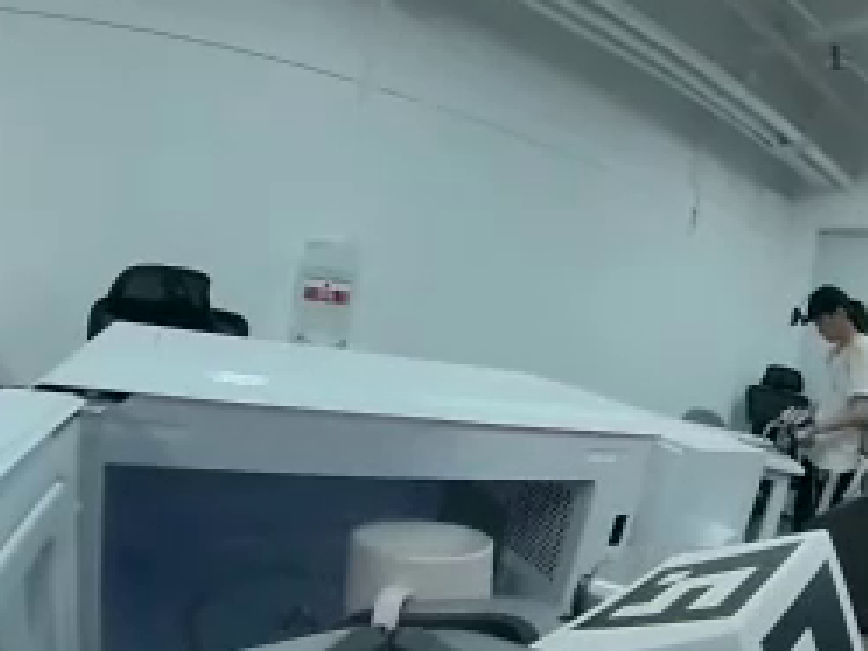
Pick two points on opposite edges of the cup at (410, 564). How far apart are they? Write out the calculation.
Physical size ≈ 7.7 cm
Endpoints: (348, 570), (495, 558)
Size in pixels = sqrt((495 - 348)^2 + (570 - 558)^2) = 147 px
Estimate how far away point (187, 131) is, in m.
2.062
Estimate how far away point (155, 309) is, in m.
1.476
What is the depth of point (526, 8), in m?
2.525
